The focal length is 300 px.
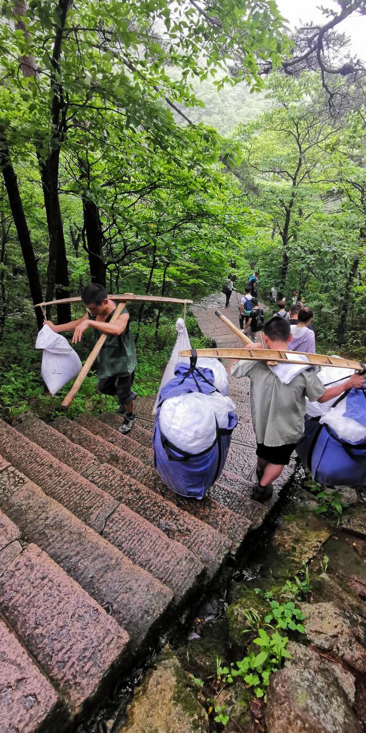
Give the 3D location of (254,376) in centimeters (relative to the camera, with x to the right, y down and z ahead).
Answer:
(63, 9, 266)

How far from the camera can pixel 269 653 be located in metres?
1.66

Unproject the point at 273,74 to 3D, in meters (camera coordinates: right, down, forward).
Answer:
(2.83, -9.12, 9.41)

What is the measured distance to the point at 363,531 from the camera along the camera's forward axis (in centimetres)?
262

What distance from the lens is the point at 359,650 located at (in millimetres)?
1738

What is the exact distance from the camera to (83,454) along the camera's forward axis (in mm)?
3178

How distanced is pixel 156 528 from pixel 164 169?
201 inches

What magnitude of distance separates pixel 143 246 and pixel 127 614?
5.46 metres

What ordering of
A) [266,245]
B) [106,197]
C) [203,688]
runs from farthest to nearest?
1. [266,245]
2. [106,197]
3. [203,688]

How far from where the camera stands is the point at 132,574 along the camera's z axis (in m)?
1.85

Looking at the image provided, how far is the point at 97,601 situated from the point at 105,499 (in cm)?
82

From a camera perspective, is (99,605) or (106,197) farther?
(106,197)

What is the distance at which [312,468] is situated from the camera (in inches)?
111

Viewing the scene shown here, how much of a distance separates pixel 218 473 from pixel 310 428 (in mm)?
1014

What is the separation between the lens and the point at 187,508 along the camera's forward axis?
266 centimetres

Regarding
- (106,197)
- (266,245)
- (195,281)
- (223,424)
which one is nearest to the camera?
(223,424)

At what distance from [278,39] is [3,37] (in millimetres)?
3103

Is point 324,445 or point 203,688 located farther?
point 324,445

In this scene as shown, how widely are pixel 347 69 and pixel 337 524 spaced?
10507mm

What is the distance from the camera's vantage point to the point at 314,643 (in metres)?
1.77

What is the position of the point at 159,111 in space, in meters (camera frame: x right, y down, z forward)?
(-0.25, -2.80, 3.32)

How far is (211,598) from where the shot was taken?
2174 mm
